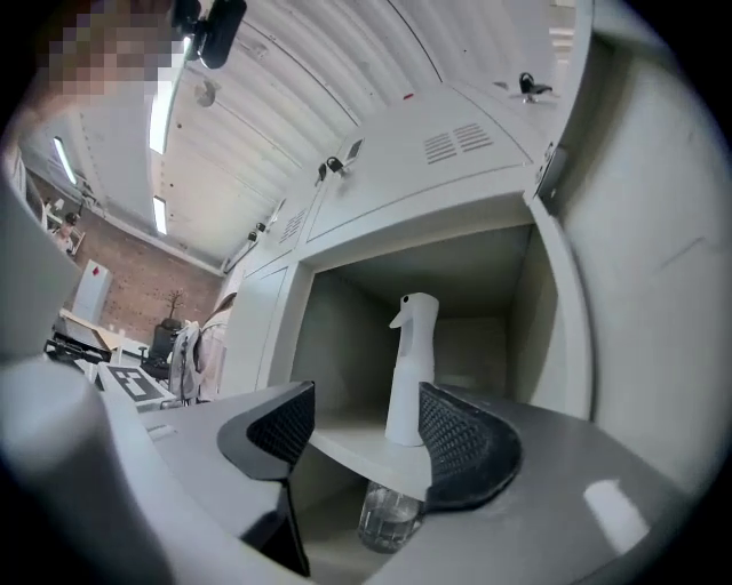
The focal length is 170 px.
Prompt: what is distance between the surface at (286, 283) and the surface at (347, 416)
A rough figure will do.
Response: Approx. 23 centimetres.

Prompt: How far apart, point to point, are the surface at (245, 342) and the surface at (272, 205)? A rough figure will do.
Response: Approx. 233 centimetres.

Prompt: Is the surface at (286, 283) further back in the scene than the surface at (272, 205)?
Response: Nope.

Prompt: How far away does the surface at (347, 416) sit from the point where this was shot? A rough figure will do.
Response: Approx. 25 centimetres.

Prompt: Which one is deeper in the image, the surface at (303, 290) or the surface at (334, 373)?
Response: The surface at (334, 373).

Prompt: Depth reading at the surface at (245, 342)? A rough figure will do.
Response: Approx. 25 centimetres.

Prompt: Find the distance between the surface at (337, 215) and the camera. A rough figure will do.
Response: Approx. 20 centimetres.

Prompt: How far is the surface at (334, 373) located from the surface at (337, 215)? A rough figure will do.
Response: Approx. 24 centimetres.

